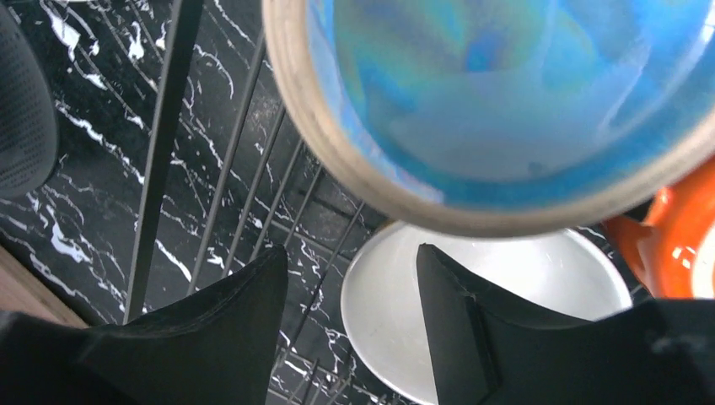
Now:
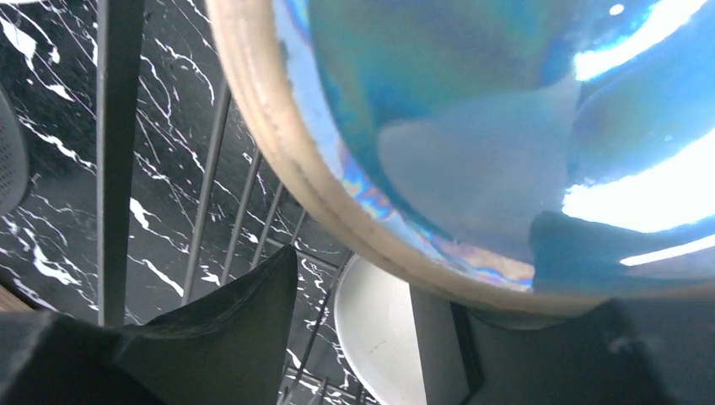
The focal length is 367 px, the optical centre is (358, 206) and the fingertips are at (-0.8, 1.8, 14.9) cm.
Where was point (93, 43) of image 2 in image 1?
[130, 39]
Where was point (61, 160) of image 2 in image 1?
[88, 143]
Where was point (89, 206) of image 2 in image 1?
[109, 187]
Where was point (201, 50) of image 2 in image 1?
[225, 49]
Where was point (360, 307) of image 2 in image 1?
[364, 290]
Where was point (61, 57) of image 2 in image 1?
[100, 50]
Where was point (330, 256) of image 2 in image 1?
[328, 242]
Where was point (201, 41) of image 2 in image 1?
[226, 42]
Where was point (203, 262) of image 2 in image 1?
[210, 245]
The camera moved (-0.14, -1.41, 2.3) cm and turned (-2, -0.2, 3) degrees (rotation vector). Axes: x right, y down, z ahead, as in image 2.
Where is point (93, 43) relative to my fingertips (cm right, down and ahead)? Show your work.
In image 1: (130, 39)
Lens distortion: small
With the camera's turn undone = (130, 39) rotated by (2, 0.2, -3) degrees = (119, 36)
Disparity in x = 119 - 93 = 26 px
Pixels from centre = 119 - 358 = -239 px
Depth = (focal length * move right - pixels from centre * move ahead) / disparity = (367 * (-0.14) - (-239) * 2.3) / 26 = (-51.38 - (-549.7)) / 26 = 498.32 / 26 = 19.2 cm
Right of the camera: about -14.1 cm
Down from the camera: about -8.6 cm
Offset = (right, down, depth) - fingertips = (-14.1, -8.6, 19.2) - (-0.8, 1.8, 14.9) = (-13.3, -10.4, 4.3) cm
Between the fingers? no
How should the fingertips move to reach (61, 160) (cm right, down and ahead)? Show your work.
In image 1: (88, 143)
Lens distortion: small
With the camera's turn undone = (88, 143) rotated by (2, 0.2, -3) degrees = (85, 144)
Disparity in x = 85 - 61 = 24 px
Pixels from centre = 85 - 358 = -273 px
Depth = (focal length * move right - pixels from centre * move ahead) / disparity = (367 * (-0.14) - (-273) * 2.3) / 24 = (-51.38 - (-627.9)) / 24 = 576.52 / 24 = 24.0 cm
Right of the camera: about -19.7 cm
Down from the camera: about -3.0 cm
Offset = (right, down, depth) - fingertips = (-19.7, -3.0, 24.0) - (-0.8, 1.8, 14.9) = (-18.9, -4.8, 9.1) cm
Between the fingers? no
